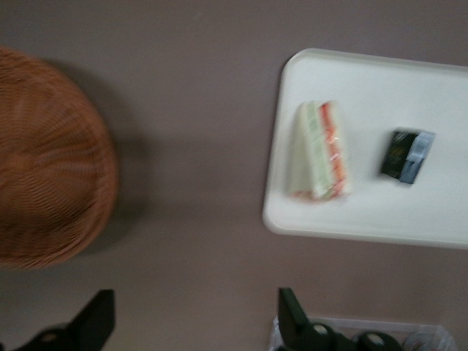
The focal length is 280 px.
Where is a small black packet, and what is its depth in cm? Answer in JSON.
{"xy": [406, 156], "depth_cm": 37.6}
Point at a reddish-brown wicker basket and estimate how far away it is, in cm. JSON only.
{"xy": [44, 160], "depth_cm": 40.3}
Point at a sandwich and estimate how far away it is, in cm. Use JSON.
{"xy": [322, 151], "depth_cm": 35.7}
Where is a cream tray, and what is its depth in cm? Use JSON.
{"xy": [365, 88], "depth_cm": 40.4}
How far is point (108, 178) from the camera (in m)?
0.373
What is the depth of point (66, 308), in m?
0.481
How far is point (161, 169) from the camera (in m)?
0.426
